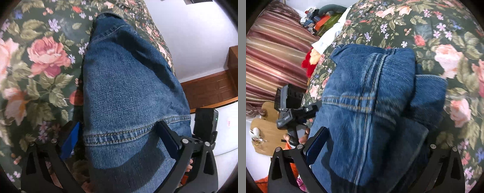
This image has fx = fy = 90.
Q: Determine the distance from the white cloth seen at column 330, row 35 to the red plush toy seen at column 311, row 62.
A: 21.2 centimeters
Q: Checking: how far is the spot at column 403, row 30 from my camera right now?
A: 10.8 centimeters
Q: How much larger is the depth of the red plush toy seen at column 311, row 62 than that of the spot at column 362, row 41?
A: 27.0 centimeters
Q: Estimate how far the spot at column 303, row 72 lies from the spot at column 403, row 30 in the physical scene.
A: 177.9 centimeters
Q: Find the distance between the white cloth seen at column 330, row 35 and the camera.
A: 43.9 centimeters
